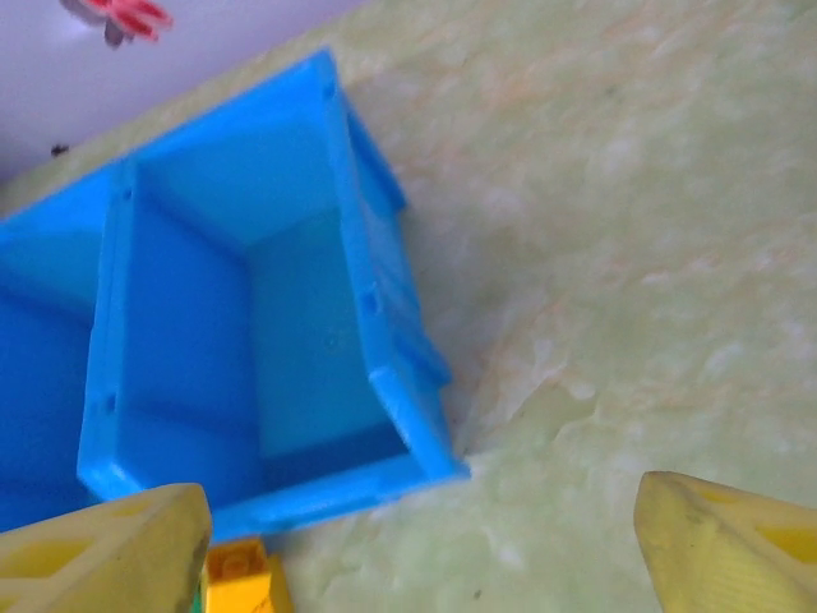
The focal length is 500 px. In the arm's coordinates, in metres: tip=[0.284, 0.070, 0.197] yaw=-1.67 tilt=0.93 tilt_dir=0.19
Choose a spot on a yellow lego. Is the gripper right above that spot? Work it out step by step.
Yellow lego: at (240, 581)
Going straight down, the gripper lands at: (556, 524)
Error right in the image ≈ -0.155 m
Error up in the image ≈ -0.024 m
Image right, in the arm's axes = (cos(yaw), sin(yaw)) = (cos(-1.67), sin(-1.67)) = (-0.099, -0.995)
Image up, in the arm's axes = (-sin(yaw), cos(yaw)) = (0.995, -0.099)
Move = error right * image right + error up * image up = -0.155 * (-0.099, -0.995) + (-0.024) * (0.995, -0.099) = (-0.009, 0.157) m
Goal = tip + move = (0.284, 0.070) + (-0.009, 0.157) = (0.275, 0.227) m
Length of the move = sqrt((-0.009)^2 + 0.157^2) = 0.157 m
Lined up (within 0.02 m)? 0.157 >= 0.02, so no
